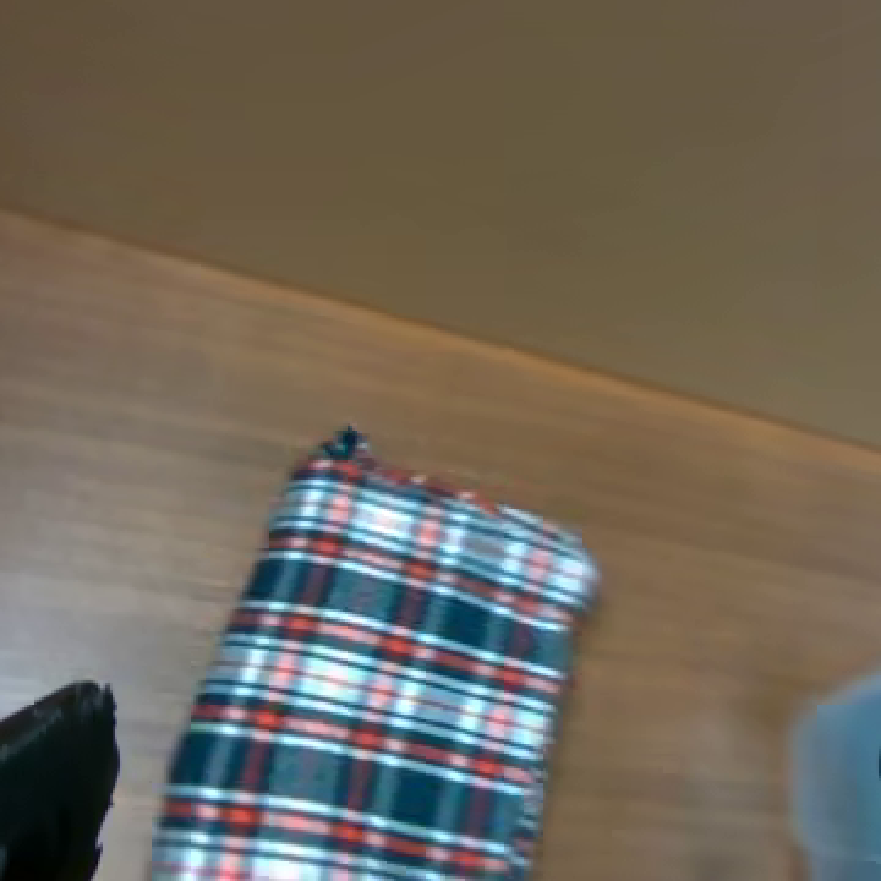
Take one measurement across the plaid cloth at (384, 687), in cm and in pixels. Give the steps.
Physical span ≈ 14.6 cm
Endpoints: (219, 646), (557, 730)
Span in pixels = √((557 − 219)² + (730 − 646)²) = 348 px
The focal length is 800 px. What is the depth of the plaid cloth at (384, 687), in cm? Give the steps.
Depth = focal length × physical span ÷ span in pixels = 800 × 14.6 ÷ 348 = 33.6 cm
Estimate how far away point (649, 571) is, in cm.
44.1
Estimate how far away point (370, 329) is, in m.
0.459
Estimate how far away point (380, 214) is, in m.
0.388
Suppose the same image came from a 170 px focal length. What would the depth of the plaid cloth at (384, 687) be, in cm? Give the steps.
Depth = focal length × physical span ÷ span in pixels = 170 × 14.6 ÷ 348 = 7.1 cm
